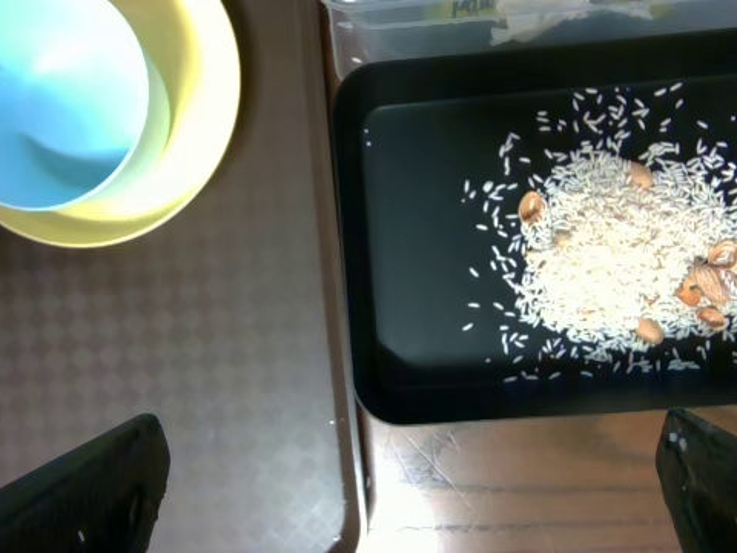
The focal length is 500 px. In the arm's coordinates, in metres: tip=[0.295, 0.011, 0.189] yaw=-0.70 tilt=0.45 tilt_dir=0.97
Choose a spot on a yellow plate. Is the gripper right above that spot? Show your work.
Yellow plate: at (183, 28)
Spot straight below the gripper: (419, 342)
Gap right in the picture ~ -0.136 m
Gap up in the picture ~ 0.180 m
Picture right, in the arm's axes = (cos(yaw), sin(yaw)) = (cos(-0.70), sin(-0.70)) = (0.765, -0.644)
Picture up, in the arm's axes = (-sin(yaw), cos(yaw)) = (0.644, 0.765)
Move = gap right * picture right + gap up * picture up = -0.136 * (0.765, -0.644) + 0.180 * (0.644, 0.765) = (0.012, 0.225) m
Target = tip + move = (0.295, 0.011) + (0.012, 0.225) = (0.307, 0.236) m
Length of the move = sqrt(0.012**2 + 0.225**2) = 0.225 m
Lined up (within 0.02 m)? 0.225 >= 0.02, so no
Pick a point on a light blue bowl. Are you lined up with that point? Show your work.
Light blue bowl: at (36, 91)
Spot straight below the gripper: (419, 342)
Gap right in the picture ~ -0.229 m
Gap up in the picture ~ 0.147 m
Picture right, in the arm's axes = (cos(yaw), sin(yaw)) = (cos(-0.70), sin(-0.70)) = (0.765, -0.644)
Picture up, in the arm's axes = (-sin(yaw), cos(yaw)) = (0.644, 0.765)
Move = gap right * picture right + gap up * picture up = -0.229 * (0.765, -0.644) + 0.147 * (0.644, 0.765) = (-0.081, 0.260) m
Target = tip + move = (0.295, 0.011) + (-0.081, 0.260) = (0.214, 0.271) m
Length of the move = sqrt((-0.081)**2 + 0.260**2) = 0.272 m
Lined up (within 0.02 m)? 0.272 >= 0.02, so no
